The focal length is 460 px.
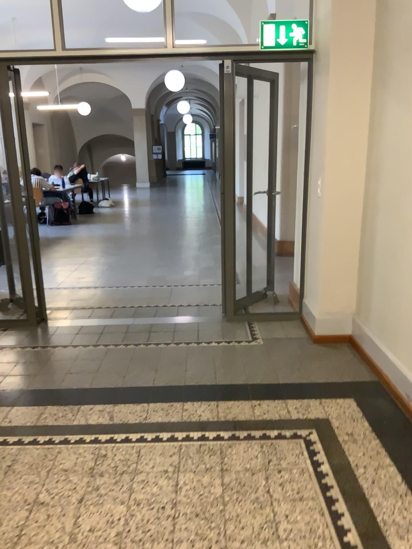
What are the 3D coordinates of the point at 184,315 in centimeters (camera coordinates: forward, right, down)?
(411, -18, 42)

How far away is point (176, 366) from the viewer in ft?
10.4

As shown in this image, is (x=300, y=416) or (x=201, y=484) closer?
(x=201, y=484)

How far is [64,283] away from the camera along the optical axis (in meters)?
4.95

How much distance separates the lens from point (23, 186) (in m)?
3.90

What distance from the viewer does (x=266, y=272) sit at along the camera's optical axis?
161 inches

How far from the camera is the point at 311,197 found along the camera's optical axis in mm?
3627

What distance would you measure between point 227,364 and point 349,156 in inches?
66.1

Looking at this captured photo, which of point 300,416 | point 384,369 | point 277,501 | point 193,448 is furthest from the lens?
point 384,369

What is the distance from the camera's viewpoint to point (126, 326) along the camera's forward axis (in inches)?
154

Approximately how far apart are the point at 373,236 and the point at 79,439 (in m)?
2.24

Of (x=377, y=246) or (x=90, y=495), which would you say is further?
(x=377, y=246)

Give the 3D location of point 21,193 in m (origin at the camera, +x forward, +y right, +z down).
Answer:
(3.91, -1.56, -0.64)

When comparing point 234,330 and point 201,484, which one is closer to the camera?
point 201,484

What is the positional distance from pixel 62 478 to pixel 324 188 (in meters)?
2.47

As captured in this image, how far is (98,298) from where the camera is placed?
180 inches

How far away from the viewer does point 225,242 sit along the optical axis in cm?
386

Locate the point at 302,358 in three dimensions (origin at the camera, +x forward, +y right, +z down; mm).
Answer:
(3234, 686, 632)

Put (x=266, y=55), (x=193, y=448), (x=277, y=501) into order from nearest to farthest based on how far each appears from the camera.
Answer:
(x=277, y=501) < (x=193, y=448) < (x=266, y=55)

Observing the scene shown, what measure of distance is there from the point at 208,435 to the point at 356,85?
7.97 ft

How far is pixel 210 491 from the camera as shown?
2002 mm

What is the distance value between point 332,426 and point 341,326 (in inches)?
47.4

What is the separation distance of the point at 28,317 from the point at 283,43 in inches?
123
